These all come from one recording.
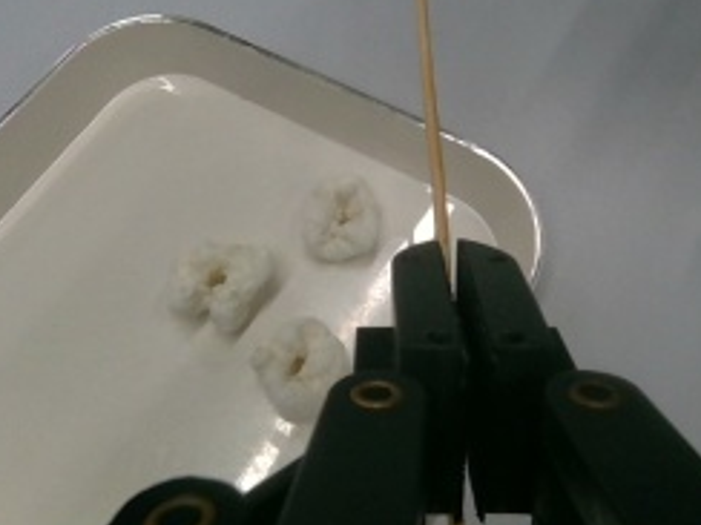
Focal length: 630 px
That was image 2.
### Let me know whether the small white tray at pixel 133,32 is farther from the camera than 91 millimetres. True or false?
True.

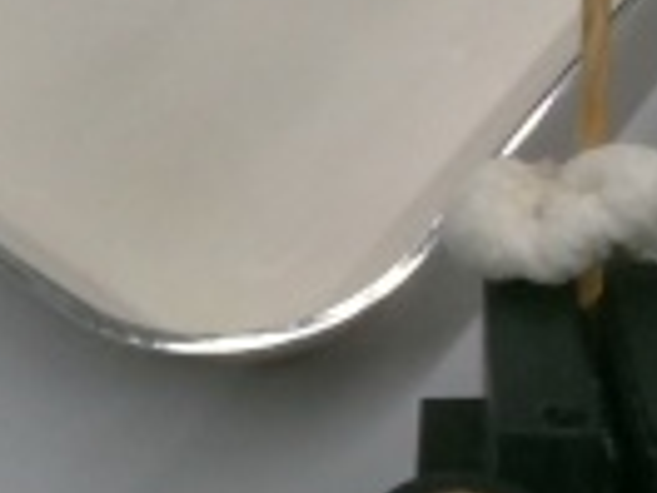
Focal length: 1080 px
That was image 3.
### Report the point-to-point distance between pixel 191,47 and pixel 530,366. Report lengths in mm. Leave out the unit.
104

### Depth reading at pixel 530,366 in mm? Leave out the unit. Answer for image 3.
87

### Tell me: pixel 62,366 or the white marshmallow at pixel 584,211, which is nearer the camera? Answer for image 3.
white marshmallow at pixel 584,211

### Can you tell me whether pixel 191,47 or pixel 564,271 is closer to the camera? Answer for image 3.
pixel 564,271

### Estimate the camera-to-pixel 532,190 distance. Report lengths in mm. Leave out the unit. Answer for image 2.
181

